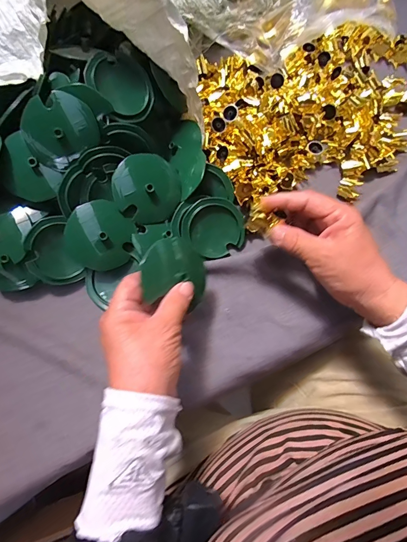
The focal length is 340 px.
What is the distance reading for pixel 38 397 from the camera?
0.368 metres

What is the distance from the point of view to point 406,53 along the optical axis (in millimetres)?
531

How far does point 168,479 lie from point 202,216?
32.5 centimetres

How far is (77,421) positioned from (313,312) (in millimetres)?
284

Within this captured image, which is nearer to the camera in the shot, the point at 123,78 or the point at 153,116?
the point at 123,78

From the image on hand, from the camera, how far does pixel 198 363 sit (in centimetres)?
37.4

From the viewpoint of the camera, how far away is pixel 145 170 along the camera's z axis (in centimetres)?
44.2

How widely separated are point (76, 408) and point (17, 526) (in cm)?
53.5

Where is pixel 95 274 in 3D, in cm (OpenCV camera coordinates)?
(-12.6, 0.4, 39.7)

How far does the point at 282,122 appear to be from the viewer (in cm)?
43.4

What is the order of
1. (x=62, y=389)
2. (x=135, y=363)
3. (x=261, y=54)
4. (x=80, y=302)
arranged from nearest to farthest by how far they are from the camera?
(x=135, y=363) → (x=62, y=389) → (x=80, y=302) → (x=261, y=54)

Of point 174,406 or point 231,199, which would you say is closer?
point 174,406

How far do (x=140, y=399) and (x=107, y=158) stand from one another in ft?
0.844

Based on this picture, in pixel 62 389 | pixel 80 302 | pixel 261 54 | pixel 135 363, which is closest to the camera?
pixel 135 363

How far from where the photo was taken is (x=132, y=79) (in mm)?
386

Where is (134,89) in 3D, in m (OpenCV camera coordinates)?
(-0.078, -0.205, 0.386)

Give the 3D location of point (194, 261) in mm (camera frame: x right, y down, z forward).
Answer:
(-9, -11, 368)

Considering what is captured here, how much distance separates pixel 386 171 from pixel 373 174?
1.6cm

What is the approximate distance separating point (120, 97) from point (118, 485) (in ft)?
1.208

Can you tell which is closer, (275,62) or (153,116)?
(153,116)

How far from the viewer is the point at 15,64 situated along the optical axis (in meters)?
0.407

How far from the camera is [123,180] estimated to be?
443 mm

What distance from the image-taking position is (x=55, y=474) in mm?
347
